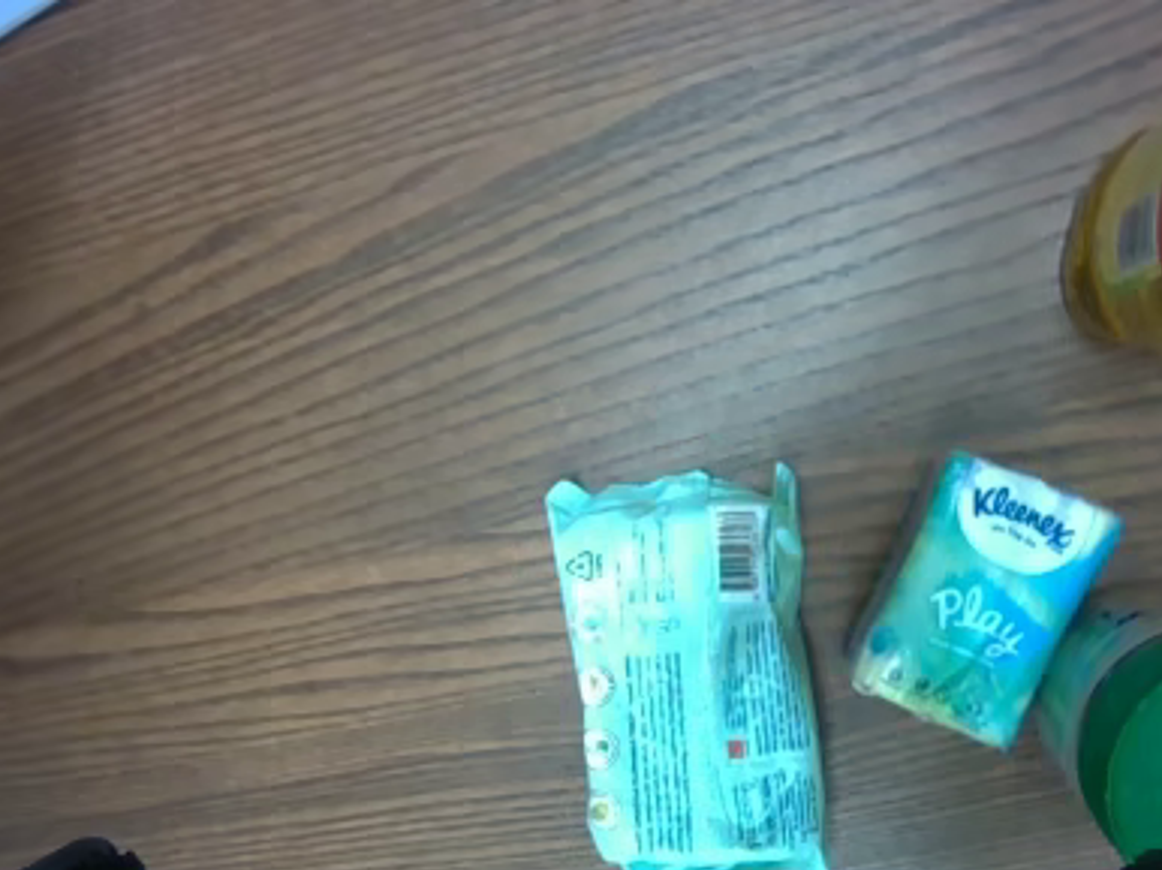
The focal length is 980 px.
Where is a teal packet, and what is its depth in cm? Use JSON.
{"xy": [678, 552], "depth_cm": 29.3}
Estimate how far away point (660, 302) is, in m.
0.30
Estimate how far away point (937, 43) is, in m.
0.28
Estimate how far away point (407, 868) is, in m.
0.34
